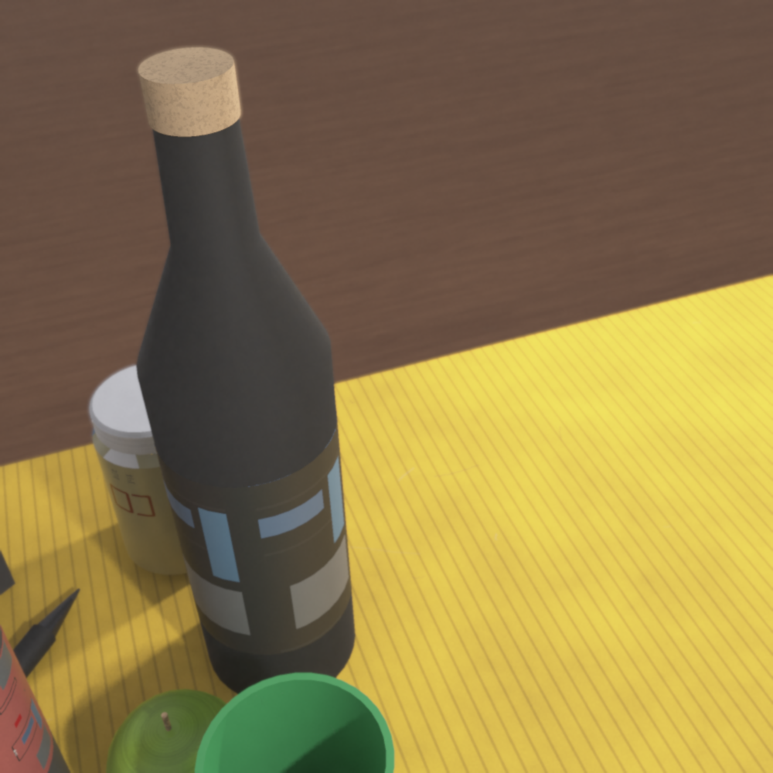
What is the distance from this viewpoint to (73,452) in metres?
0.606

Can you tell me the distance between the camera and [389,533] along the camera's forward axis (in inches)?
21.50

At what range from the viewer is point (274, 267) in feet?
1.136

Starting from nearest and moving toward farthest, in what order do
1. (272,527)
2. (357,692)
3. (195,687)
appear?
(357,692)
(272,527)
(195,687)

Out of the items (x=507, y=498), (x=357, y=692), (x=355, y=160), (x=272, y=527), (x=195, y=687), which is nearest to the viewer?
(x=357, y=692)

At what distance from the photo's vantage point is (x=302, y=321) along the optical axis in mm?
357

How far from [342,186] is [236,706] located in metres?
1.935

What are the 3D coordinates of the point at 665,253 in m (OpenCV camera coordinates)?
(0.569, -0.271, 1.949)

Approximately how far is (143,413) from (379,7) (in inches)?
115.82

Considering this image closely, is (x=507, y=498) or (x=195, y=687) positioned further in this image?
(x=507, y=498)

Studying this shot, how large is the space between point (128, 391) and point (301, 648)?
155mm

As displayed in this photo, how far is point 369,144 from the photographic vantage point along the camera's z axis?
2.368 meters

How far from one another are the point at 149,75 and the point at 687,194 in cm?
200.7

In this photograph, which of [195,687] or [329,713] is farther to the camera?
[195,687]

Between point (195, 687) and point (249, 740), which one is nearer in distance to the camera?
point (249, 740)

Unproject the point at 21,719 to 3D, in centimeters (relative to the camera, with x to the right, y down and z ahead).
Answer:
(-14.2, 13.0, 37.3)

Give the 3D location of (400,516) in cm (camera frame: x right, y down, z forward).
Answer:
(0.8, 7.6, 55.6)

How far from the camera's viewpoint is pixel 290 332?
1.148 feet

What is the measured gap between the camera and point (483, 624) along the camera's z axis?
49.7 centimetres

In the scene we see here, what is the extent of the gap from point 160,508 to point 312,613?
106 mm

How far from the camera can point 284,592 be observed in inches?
16.29

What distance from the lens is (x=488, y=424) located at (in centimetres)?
61.4
